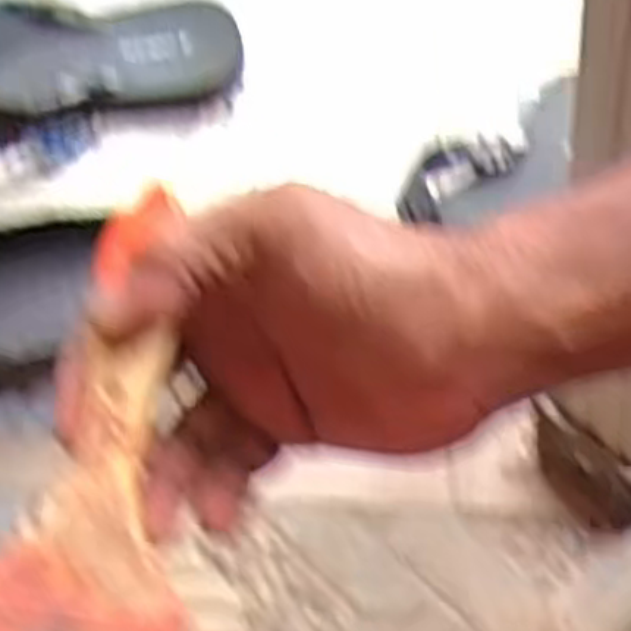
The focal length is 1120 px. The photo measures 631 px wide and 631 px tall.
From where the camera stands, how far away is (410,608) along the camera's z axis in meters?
0.514

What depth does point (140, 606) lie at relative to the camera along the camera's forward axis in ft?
1.061

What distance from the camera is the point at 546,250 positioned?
1.120 ft

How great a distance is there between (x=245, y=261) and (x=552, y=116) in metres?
0.363

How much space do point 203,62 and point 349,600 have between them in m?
0.335

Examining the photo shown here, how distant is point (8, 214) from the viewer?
580 mm

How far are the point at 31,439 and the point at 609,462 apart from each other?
280mm

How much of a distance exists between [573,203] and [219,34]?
0.382m

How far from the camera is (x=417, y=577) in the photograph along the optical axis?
52.3 cm

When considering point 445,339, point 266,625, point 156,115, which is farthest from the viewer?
point 156,115

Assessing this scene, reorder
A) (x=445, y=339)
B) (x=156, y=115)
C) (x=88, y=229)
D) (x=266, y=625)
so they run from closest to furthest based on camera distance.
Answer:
(x=445, y=339)
(x=266, y=625)
(x=88, y=229)
(x=156, y=115)

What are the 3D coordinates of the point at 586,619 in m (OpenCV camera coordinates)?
(0.123, 0.138, 0.512)

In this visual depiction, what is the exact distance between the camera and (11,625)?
1.046ft

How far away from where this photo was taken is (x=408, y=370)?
1.090 ft

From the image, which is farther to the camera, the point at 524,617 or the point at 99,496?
the point at 524,617

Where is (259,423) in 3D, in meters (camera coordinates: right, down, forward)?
(-0.019, 0.036, 0.378)

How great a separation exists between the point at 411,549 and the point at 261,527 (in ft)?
0.235

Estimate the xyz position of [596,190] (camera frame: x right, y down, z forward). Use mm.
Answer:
(84, -37, 350)

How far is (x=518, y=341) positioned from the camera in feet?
1.100

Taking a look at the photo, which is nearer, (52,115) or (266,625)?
(266,625)

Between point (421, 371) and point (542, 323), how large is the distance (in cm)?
3.8

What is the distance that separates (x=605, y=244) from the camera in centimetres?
34.3
